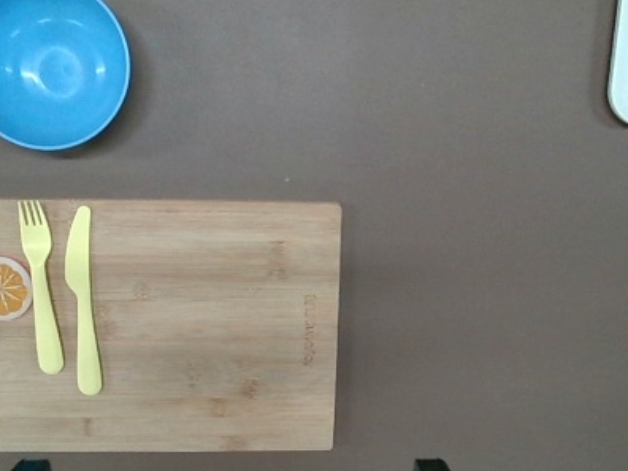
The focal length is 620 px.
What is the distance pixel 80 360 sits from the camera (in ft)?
1.792

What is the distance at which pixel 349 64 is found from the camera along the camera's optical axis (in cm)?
55.1

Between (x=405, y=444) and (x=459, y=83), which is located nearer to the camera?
(x=459, y=83)

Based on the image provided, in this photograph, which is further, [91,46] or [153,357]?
[153,357]

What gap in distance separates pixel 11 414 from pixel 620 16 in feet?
2.183

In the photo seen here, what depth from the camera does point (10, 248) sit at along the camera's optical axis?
1.726 ft

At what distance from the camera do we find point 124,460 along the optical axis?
0.579 m

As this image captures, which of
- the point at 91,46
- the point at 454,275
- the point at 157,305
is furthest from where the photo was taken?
the point at 454,275

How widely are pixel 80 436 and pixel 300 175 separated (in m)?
0.320

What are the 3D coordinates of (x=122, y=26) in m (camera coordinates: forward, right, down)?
(0.524, -0.166, -0.182)

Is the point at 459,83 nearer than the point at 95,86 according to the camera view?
No

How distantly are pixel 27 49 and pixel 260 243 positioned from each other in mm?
258

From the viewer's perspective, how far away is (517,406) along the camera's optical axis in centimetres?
61.7

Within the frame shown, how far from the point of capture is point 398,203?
575 mm

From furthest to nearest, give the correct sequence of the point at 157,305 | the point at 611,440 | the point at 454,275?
the point at 611,440 → the point at 454,275 → the point at 157,305

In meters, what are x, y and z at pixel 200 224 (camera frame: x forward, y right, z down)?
(0.543, -0.101, -0.010)

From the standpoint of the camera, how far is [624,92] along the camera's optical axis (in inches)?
22.83

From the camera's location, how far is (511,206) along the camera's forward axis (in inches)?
23.13

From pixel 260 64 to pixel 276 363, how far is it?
0.272 meters

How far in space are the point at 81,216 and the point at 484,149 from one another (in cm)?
36.9

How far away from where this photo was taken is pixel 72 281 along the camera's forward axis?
0.535m

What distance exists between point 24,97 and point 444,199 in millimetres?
383

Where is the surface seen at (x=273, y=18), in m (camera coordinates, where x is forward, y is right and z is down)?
(0.538, -0.036, -0.190)
